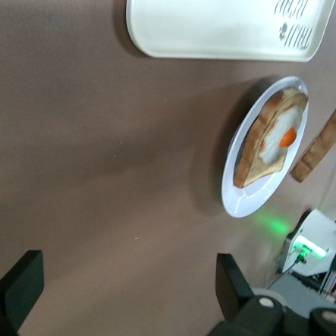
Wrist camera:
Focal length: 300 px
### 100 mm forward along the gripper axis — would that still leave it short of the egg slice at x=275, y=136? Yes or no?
Yes

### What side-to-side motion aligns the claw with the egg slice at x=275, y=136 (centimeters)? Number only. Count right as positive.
18.0

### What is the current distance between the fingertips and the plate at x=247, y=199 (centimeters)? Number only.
33.7

